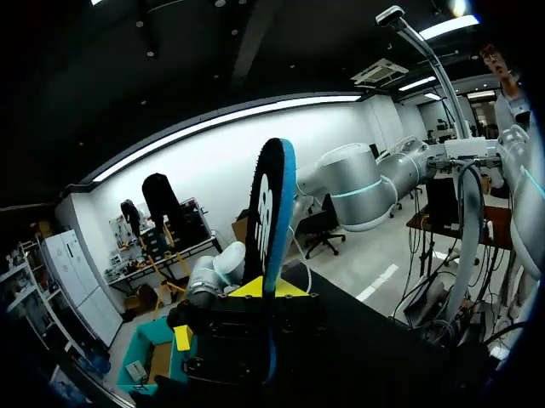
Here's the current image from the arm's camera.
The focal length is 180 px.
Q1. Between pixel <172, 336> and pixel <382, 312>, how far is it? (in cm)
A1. 151.7

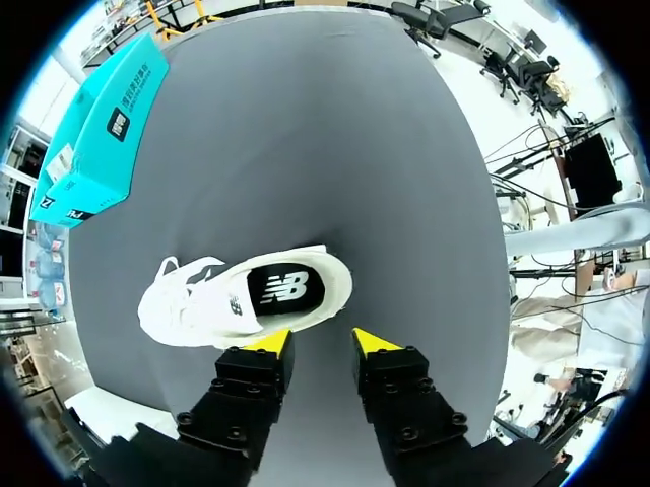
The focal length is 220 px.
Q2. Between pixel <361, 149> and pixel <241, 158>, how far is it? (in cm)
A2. 18.0

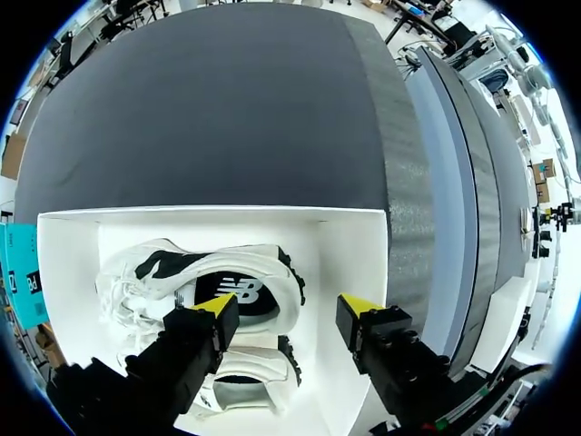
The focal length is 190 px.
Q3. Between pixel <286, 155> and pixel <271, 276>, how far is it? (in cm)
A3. 17.0

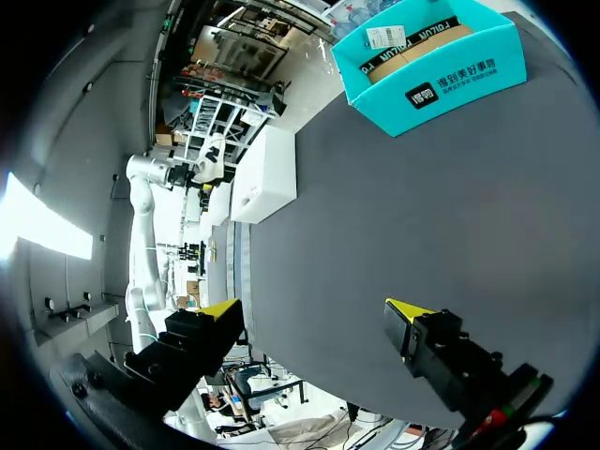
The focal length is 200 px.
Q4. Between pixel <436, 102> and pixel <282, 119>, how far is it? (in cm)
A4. 310.7

